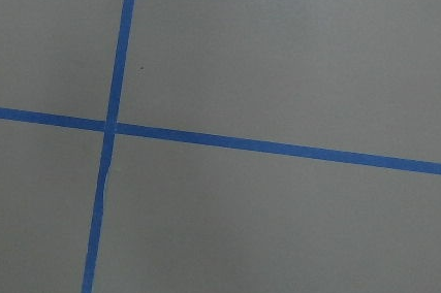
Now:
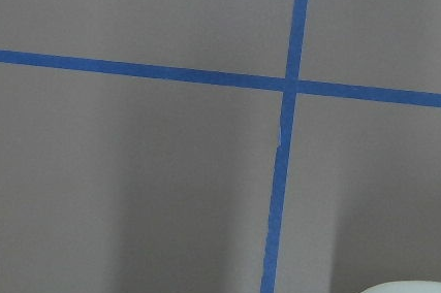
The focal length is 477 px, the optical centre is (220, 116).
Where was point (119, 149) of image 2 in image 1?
[409, 237]
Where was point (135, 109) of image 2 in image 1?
[424, 202]
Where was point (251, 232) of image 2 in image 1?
out of view
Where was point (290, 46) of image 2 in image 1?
out of view
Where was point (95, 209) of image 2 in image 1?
[388, 291]
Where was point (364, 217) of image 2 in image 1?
out of view
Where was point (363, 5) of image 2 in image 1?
out of view
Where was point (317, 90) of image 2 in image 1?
out of view
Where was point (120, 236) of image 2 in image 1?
out of view
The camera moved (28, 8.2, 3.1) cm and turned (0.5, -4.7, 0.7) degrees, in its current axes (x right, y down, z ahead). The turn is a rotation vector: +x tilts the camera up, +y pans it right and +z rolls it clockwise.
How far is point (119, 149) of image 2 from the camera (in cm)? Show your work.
Match in image 1: (409, 237)
Lens distortion: small
With the camera's turn undone = (409, 237) rotated by (-0.5, 4.7, -0.7) degrees = (458, 243)
Disparity in x = 458 - 119 = 339 px
Pixels from centre = 458 - 220 = 238 px
Depth = (focal length · move right - pixels from centre · move ahead) / disparity = (477 · 28 - 238 · 3.1) / 339 = (13356 - 737.8) / 339 = 12618.2 / 339 = 37.2 cm
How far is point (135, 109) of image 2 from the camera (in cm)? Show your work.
Match in image 1: (424, 202)
Lens distortion: small
With the camera's turn undone = (424, 202) rotated by (-0.5, 4.7, -0.7) degrees = (474, 207)
Disparity in x = 474 - 135 = 339 px
Pixels from centre = 474 - 220 = 254 px
Depth = (focal length · move right - pixels from centre · move ahead) / disparity = (477 · 28 - 254 · 3.1) / 339 = (13356 - 787.4) / 339 = 12568.6 / 339 = 37.1 cm
